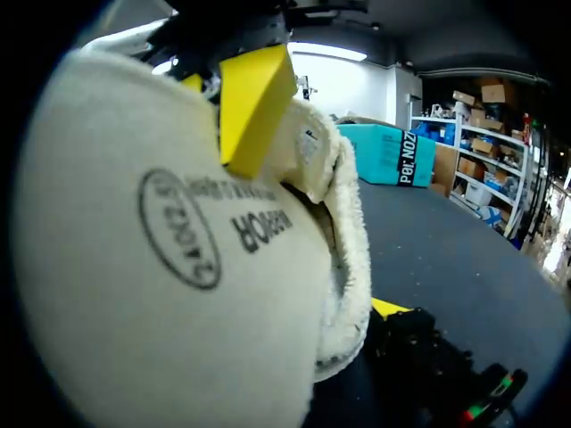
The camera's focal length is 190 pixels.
In three-dimensional space, how far apart are point 416,252 and the teal shoebox at pixel 393,156 in centimeters? A rough figure will do.
=> ~31 centimetres.
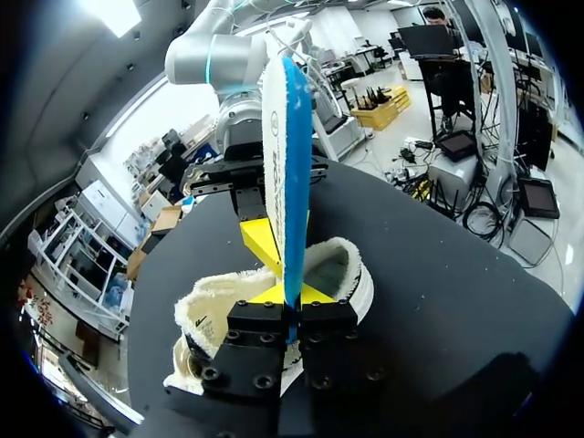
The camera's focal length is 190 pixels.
In three-dimensional space, how far apart are point 332,333 and point 387,148 in centimeters? A rough figure will do.
=> ~183 centimetres.
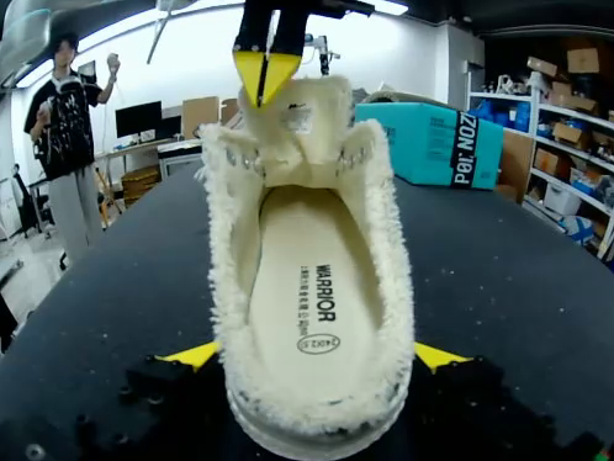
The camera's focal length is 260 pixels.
In three-dimensional space, how far apart are the limp tongue at pixel 292,115 and point 195,305 in centimeters? A rough figure will do.
=> ~14 centimetres.
